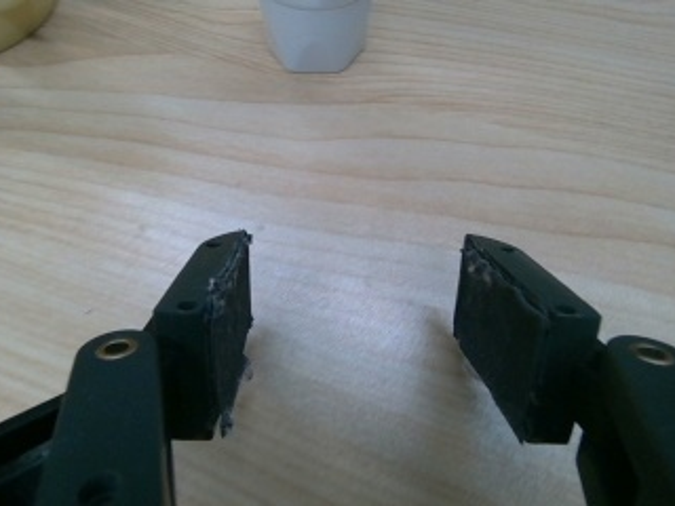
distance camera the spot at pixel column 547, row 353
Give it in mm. about 71 mm
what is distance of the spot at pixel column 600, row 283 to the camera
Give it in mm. about 123 mm
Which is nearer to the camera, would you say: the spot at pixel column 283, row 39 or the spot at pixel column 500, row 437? the spot at pixel column 500, row 437
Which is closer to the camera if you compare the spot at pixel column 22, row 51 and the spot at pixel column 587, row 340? the spot at pixel column 587, row 340
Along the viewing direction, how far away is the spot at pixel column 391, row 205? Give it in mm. about 133 mm
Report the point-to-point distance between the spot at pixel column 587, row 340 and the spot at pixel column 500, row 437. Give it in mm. about 43 mm
